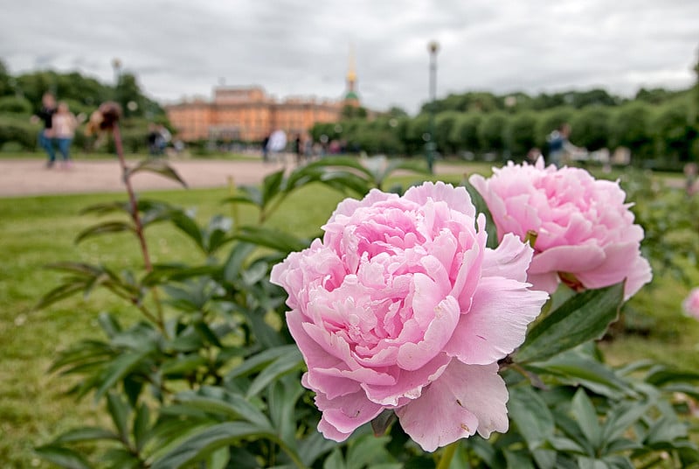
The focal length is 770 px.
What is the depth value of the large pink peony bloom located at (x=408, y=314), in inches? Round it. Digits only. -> 16
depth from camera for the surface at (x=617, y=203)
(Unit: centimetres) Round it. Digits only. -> 43
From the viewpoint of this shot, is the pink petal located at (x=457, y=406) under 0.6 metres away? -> yes
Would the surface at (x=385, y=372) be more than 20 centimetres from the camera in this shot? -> yes
